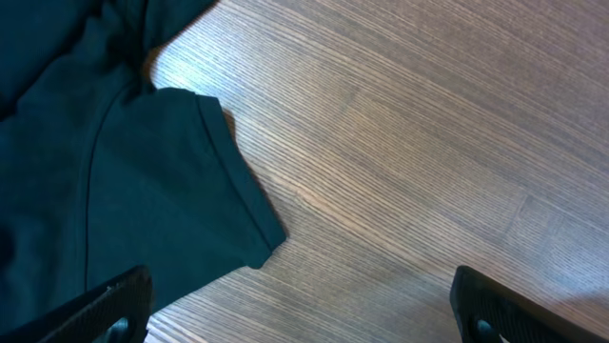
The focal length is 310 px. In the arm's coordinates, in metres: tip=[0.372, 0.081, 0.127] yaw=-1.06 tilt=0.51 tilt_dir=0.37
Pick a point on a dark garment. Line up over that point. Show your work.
Dark garment: pixel (129, 191)
Spot straight below the gripper: (289, 225)
Error right in the image ≈ -0.112 m
Error up in the image ≈ 0.026 m
Image right, in the arm's axes = (cos(yaw), sin(yaw)) = (cos(-1.06), sin(-1.06)) = (0.489, -0.872)
Image up, in the arm's axes = (-sin(yaw), cos(yaw)) = (0.872, 0.489)
Move = error right × image right + error up × image up = -0.112 × (0.489, -0.872) + 0.026 × (0.872, 0.489) = (-0.032, 0.110) m
Target = tip + move = (0.372, 0.081) + (-0.032, 0.110) = (0.340, 0.191) m
Length of the move = √((-0.032)² + 0.110²) = 0.115 m
Lined up before the move (within 0.02 m)? 0.115 ≥ 0.02, so no
